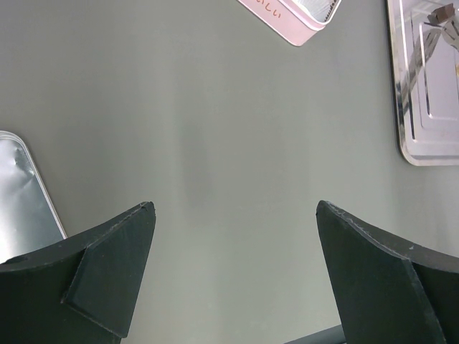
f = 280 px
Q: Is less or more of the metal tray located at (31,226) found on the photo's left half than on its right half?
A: More.
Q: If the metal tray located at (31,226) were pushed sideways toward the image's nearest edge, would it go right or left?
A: Left.
